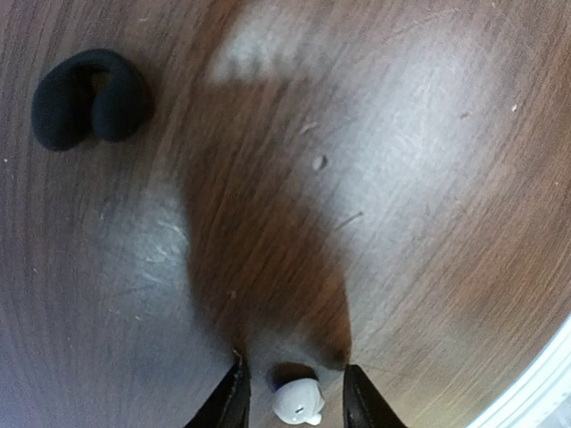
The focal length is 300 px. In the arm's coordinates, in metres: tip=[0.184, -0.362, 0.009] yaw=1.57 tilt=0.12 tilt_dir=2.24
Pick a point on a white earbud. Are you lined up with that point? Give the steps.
White earbud: at (297, 401)
Going straight down, the gripper lands at: (296, 378)
Gap right in the image ~ 0.000 m
Gap up in the image ~ -0.004 m
Image right, in the arm's axes = (cos(yaw), sin(yaw)) = (cos(1.57), sin(1.57)) = (0.001, 1.000)
Image up, in the arm's axes = (-sin(yaw), cos(yaw)) = (-1.000, 0.001)
Move = gap right * image right + gap up * image up = 0.000 * (0.001, 1.000) + (-0.004) * (-1.000, 0.001) = (0.004, 0.000) m
Target = tip + move = (0.184, -0.362) + (0.004, 0.000) = (0.188, -0.362) m
Length of the move = sqrt(0.004**2 + 0.000**2) = 0.004 m
Lined up (within 0.02 m)? 0.004 < 0.02, so yes
